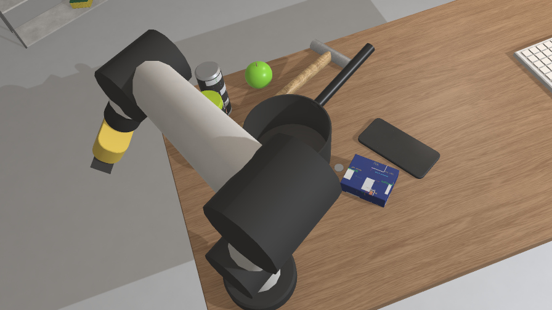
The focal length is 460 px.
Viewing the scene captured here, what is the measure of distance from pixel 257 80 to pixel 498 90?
520 millimetres

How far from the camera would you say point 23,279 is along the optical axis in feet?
4.97

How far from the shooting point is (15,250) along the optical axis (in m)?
1.58

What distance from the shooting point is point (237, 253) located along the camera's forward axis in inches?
23.49

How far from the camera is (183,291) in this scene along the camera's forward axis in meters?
1.44

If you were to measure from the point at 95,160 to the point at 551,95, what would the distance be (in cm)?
91.3

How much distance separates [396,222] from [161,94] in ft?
1.61

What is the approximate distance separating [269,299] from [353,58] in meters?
0.49

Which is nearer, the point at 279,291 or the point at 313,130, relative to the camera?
the point at 279,291

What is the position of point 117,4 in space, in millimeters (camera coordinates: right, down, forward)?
(-786, -746, 2280)

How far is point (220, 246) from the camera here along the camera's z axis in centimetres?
67.7

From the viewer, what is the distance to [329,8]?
2097mm

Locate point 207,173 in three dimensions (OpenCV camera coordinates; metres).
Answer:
(-0.074, 0.020, 0.495)

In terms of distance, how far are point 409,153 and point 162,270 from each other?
3.047 feet

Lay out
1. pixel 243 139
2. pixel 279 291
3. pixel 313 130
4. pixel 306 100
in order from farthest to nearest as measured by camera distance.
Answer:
pixel 313 130 → pixel 306 100 → pixel 279 291 → pixel 243 139

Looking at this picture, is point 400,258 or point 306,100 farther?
point 306,100

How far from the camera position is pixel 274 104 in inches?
36.74

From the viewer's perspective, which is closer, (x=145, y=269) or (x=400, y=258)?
(x=400, y=258)

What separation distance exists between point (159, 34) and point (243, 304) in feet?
1.47

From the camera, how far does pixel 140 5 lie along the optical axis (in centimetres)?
225.5

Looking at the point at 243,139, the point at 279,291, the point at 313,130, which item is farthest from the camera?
the point at 313,130

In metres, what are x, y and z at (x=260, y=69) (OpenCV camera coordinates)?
(-0.033, -0.190, 1.017)

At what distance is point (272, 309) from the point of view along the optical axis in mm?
769
